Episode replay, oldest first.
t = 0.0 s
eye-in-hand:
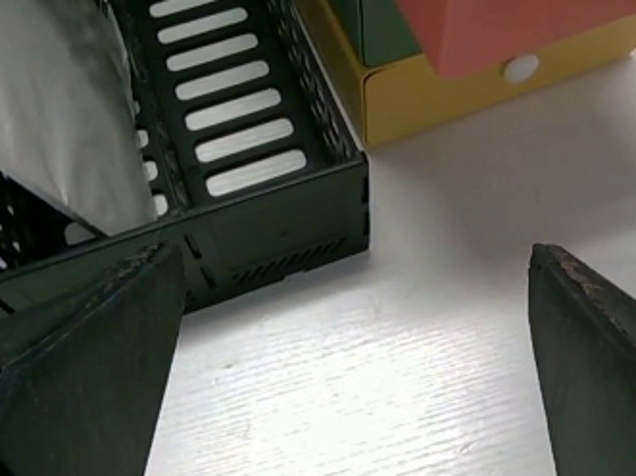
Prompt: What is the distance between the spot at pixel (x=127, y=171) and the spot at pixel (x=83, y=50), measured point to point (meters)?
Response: 0.072 m

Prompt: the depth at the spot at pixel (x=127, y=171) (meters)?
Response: 0.411 m

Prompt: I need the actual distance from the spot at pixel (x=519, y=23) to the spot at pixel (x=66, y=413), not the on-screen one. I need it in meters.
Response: 0.221 m

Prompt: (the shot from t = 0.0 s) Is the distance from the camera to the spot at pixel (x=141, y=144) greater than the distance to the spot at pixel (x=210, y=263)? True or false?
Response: true

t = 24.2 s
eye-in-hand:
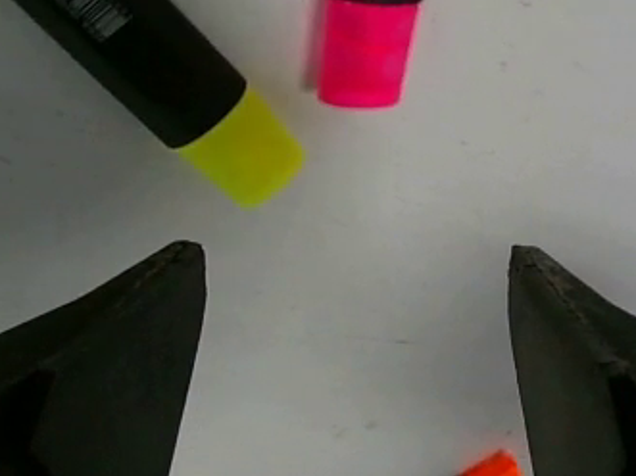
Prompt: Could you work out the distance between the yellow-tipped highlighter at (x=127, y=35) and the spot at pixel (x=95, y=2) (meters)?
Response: 0.011 m

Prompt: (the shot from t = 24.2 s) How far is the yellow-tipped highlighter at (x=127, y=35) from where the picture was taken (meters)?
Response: 0.177 m

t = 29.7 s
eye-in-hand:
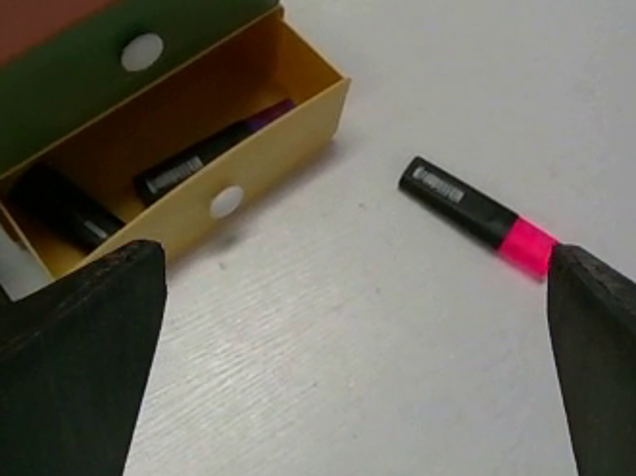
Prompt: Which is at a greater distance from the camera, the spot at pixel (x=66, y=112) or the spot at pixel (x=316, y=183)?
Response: the spot at pixel (x=316, y=183)

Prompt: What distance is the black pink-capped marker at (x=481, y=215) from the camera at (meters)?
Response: 0.447 m

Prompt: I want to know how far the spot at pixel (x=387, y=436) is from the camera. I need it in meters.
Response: 0.410 m

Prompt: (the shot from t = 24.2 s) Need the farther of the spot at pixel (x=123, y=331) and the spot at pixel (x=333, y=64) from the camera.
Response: the spot at pixel (x=333, y=64)

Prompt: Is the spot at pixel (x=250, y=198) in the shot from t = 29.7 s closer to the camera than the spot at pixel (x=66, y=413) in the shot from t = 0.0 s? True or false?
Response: false

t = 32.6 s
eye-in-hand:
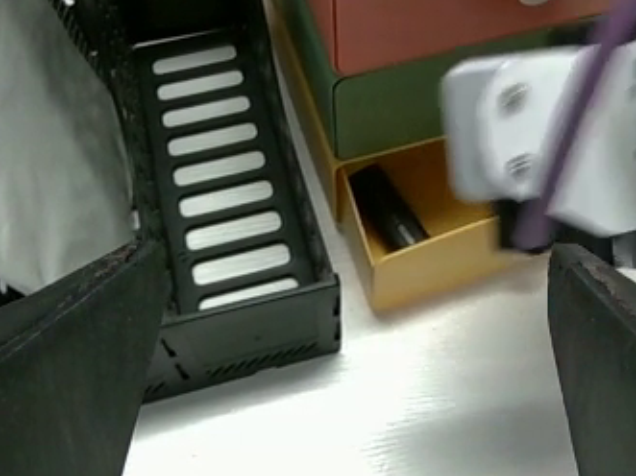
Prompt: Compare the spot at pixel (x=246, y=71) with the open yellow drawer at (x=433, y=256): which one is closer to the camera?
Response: the open yellow drawer at (x=433, y=256)

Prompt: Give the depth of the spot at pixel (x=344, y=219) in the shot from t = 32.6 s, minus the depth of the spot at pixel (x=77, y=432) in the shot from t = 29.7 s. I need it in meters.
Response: 0.341 m

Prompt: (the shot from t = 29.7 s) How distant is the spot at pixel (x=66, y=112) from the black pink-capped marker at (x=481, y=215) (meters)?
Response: 0.237 m

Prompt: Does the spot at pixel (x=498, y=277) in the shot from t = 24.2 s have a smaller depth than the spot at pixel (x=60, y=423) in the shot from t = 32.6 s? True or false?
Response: false

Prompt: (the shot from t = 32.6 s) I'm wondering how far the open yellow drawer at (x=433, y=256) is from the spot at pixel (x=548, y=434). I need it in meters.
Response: 0.116 m

